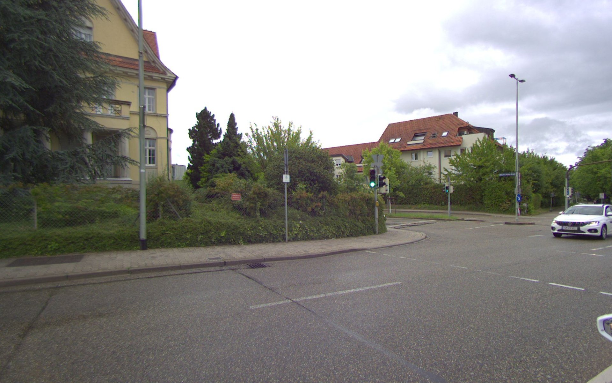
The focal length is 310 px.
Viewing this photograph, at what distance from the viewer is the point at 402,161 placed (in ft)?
148

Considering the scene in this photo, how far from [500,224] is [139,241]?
2016 centimetres

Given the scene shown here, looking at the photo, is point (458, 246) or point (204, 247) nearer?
point (204, 247)

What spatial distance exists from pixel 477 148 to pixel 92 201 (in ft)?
125

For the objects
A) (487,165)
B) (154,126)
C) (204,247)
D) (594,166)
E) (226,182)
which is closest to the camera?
(204,247)

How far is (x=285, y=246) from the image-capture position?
9421 mm

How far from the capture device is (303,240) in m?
10.7

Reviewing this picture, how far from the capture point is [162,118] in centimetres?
2114

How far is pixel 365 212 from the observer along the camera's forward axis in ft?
47.5

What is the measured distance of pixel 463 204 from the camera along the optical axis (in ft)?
123

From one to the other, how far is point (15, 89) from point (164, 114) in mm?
11712

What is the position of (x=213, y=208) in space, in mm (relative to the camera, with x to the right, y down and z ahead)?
(-3538, 533, 11662)

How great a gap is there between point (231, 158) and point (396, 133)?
4022 cm

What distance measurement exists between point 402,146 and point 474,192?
50.5 ft

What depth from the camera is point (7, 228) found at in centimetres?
782

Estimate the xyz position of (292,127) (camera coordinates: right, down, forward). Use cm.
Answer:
(-92, -378, 1861)

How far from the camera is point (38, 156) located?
34.3 feet

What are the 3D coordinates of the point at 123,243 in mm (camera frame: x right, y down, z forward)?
(-4876, 1250, 8274)

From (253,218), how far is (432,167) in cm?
4255

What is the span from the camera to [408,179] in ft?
141

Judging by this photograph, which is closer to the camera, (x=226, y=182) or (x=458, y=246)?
(x=458, y=246)

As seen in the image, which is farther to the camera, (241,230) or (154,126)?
(154,126)

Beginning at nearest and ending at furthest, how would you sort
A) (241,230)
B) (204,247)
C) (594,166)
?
1. (204,247)
2. (241,230)
3. (594,166)
